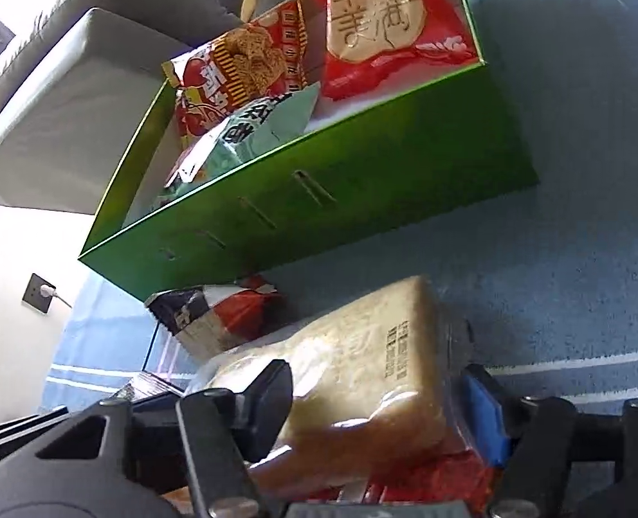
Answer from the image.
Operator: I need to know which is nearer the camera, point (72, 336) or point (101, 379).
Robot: point (101, 379)
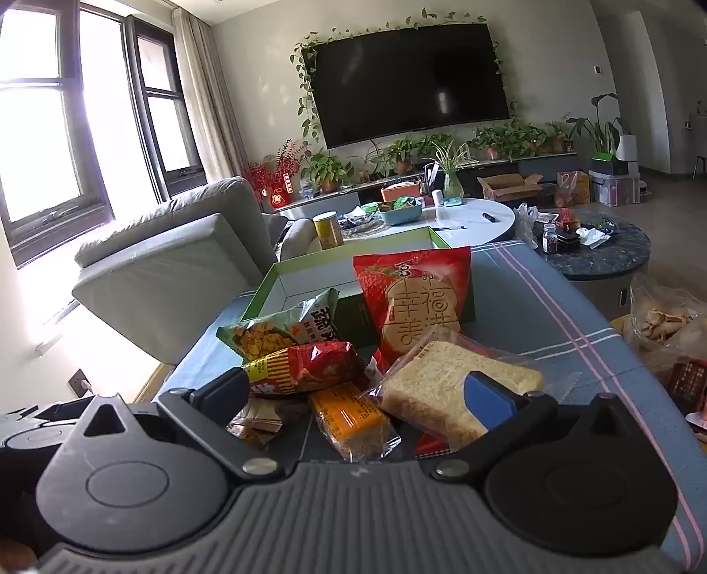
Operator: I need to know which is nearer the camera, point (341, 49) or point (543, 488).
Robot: point (543, 488)
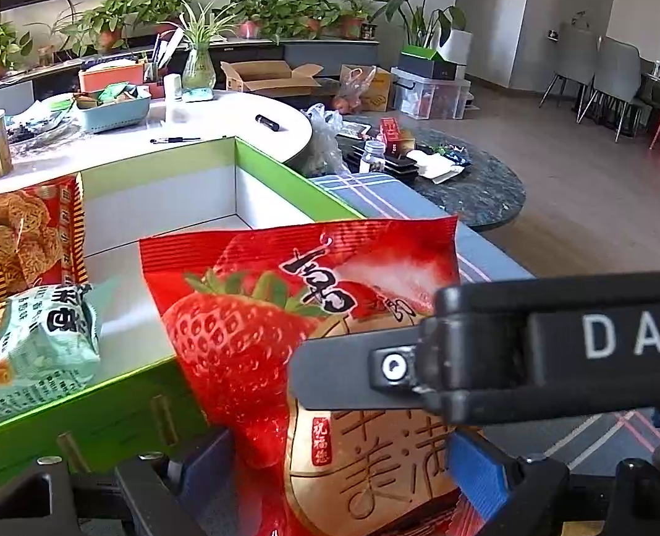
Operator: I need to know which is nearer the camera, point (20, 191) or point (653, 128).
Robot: point (20, 191)
